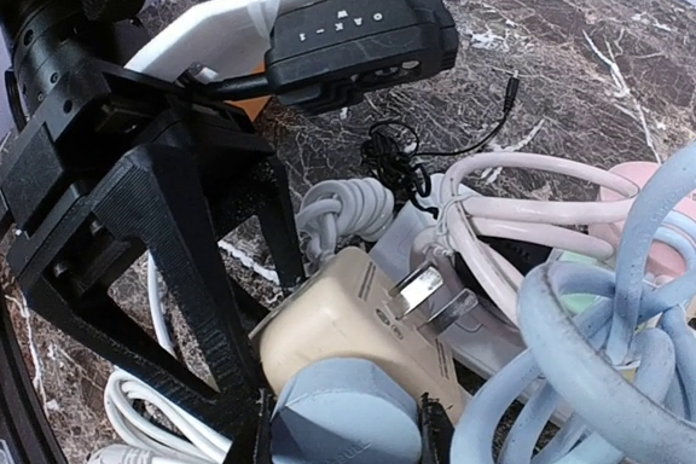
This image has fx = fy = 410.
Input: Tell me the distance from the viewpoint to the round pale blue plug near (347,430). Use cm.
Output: 8.0 cm or so.
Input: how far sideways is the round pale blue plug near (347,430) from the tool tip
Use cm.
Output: Approximately 0.3 cm to the left.
